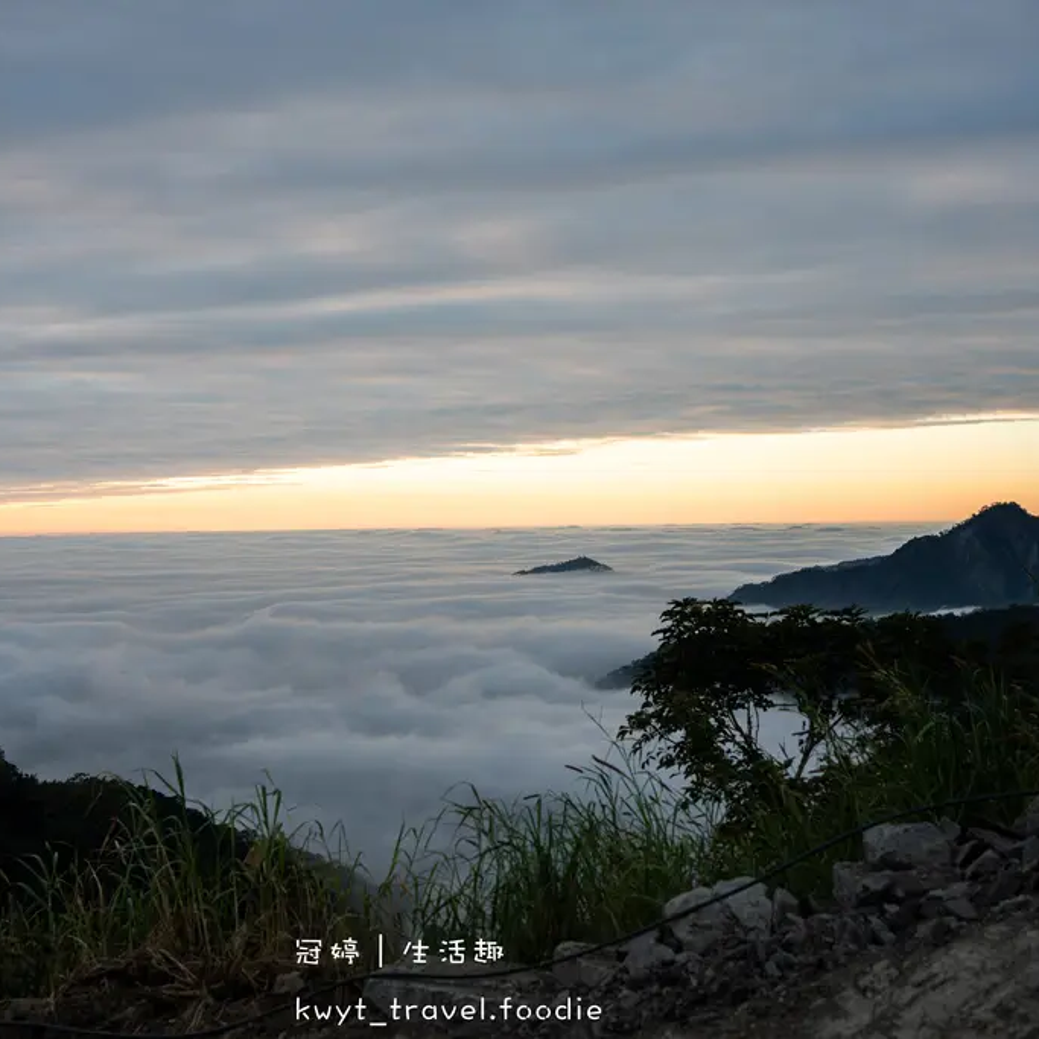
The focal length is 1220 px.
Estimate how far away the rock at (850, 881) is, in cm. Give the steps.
Edges: (848, 861), (848, 908)
Physical span ≈ 15.2 cm
Span in pixels = 908 - 861 = 47 px
Distance = focal length × physical span / span in pixels = 1220 × 15.2 / 47 = 394.6 cm
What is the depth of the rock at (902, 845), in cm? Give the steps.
Edges: (862, 847), (953, 844)
Physical span ≈ 30.9 cm
Span in pixels = √((953 - 862)² + (847 - 844)²) = 91 px
Distance = focal length × physical span / span in pixels = 1220 × 30.9 / 91 = 414.3 cm
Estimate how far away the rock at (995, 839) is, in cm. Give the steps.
Edges: (971, 826), (1018, 850)
Physical span ≈ 17.7 cm
Span in pixels = √((1018 - 971)² + (850 - 826)²) = 53 px
Distance = focal length × physical span / span in pixels = 1220 × 17.7 / 53 = 407.4 cm
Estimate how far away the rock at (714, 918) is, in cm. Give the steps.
Edges: (670, 929), (773, 902)
Physical span ≈ 35.0 cm
Span in pixels = √((773 - 670)² + (929 - 902)²) = 106 px
Distance = focal length × physical span / span in pixels = 1220 × 35.0 / 106 = 402.8 cm
